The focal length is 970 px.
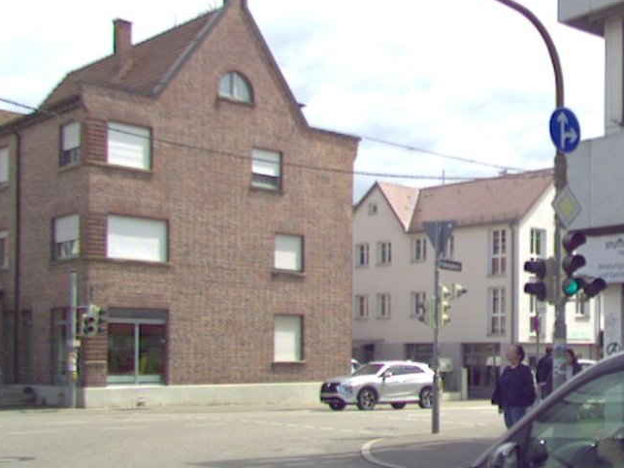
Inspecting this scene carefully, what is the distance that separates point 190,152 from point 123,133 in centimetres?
232

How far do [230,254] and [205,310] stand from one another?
2.19 meters

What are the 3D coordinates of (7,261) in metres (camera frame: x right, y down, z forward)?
(-10.57, 1.10, 37.47)

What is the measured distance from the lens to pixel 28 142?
3675 centimetres

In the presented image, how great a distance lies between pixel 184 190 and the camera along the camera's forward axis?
3468 cm

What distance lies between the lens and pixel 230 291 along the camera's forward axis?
35.4 meters

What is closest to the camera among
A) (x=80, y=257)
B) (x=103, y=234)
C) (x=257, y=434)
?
(x=257, y=434)

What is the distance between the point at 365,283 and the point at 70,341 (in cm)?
2011

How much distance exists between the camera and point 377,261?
5032 centimetres

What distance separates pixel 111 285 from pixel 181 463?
18046 millimetres

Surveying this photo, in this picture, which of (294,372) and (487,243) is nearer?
(294,372)

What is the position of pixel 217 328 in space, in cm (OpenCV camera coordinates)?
(-318, 325, 3496)

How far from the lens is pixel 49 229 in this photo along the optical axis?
1371 inches

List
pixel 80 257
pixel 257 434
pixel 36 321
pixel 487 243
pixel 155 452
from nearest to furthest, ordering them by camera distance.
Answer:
pixel 155 452 → pixel 257 434 → pixel 36 321 → pixel 80 257 → pixel 487 243

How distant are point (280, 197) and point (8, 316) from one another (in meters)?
10.5

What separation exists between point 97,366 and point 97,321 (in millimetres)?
1722

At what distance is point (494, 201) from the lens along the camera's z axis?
45758mm

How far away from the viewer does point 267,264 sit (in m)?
36.4

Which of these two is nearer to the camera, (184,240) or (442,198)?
(184,240)

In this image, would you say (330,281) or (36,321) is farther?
(330,281)

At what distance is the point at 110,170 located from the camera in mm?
33232

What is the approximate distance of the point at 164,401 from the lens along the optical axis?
110 ft

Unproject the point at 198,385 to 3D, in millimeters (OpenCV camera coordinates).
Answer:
(-3772, 5076, 34292)
